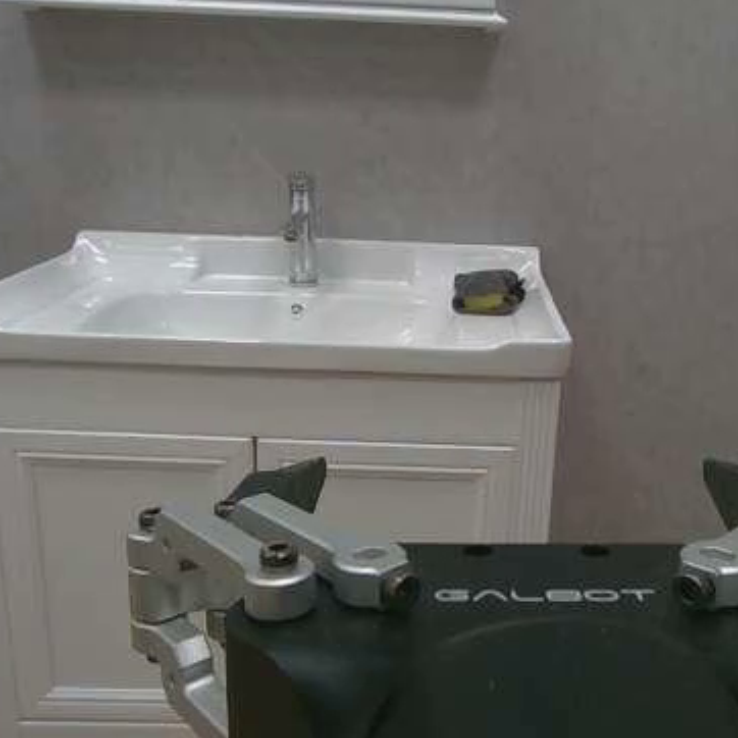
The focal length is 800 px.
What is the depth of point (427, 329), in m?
1.202
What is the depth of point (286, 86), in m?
1.349
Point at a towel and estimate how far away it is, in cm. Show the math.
Position in the image: (488, 292)
Opposite edges: (453, 292), (524, 292)
Size in pixels = 524 - 453 = 71 px
True size ≈ 11.2 cm
Depth = focal length · true size / size in pixels = 800 · 11.2 / 71 = 126.2 cm
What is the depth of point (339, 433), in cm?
100.9
